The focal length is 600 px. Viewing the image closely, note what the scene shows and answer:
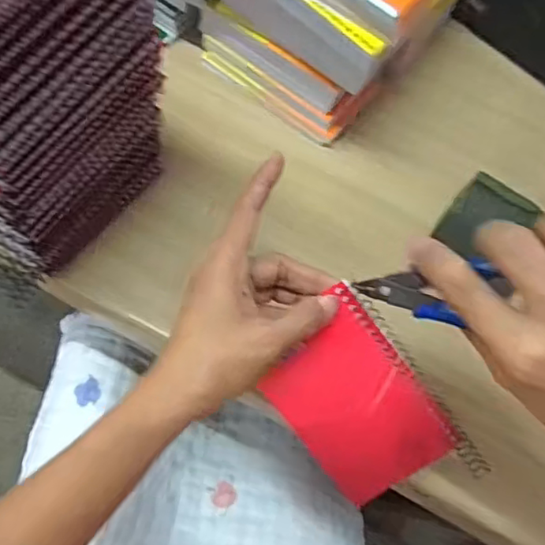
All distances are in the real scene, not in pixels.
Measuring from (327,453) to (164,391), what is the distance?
0.130m

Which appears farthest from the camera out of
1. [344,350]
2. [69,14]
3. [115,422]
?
[344,350]

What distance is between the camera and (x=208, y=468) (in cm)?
60.0

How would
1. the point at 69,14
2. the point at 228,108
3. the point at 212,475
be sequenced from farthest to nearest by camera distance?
the point at 212,475
the point at 228,108
the point at 69,14

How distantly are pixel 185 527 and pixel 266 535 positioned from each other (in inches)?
3.33

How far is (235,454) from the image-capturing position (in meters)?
0.613

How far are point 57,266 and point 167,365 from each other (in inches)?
6.81

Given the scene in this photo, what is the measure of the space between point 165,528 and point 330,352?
0.309 m

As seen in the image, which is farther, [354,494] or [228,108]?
[228,108]

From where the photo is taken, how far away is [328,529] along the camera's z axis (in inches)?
21.89

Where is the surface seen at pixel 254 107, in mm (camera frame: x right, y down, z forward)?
(-19, -140, 529)

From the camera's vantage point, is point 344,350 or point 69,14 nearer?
point 69,14

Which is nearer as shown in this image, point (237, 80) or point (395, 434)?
point (395, 434)

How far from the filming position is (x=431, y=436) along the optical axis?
1.249ft

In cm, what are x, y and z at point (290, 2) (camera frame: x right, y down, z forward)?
(0.9, -18.7, 44.0)

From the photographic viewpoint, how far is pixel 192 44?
0.537 metres

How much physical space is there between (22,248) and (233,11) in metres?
0.254

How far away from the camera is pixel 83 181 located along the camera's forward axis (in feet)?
1.273

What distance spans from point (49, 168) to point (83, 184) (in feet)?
0.180

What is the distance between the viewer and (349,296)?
356 millimetres

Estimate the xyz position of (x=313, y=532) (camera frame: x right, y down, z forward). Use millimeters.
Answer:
(35, 240, 547)

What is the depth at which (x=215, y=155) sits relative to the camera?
49.9cm

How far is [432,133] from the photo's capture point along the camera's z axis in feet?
1.809
